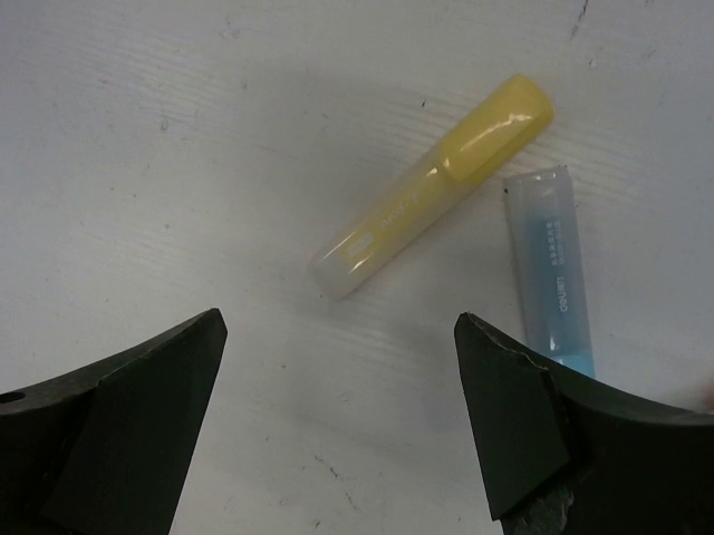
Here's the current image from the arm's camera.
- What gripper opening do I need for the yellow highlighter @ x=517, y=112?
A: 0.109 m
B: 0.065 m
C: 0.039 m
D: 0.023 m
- D
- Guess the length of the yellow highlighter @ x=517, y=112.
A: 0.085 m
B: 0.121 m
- B
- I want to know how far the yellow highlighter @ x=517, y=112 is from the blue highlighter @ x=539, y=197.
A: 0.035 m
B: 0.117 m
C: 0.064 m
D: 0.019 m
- A
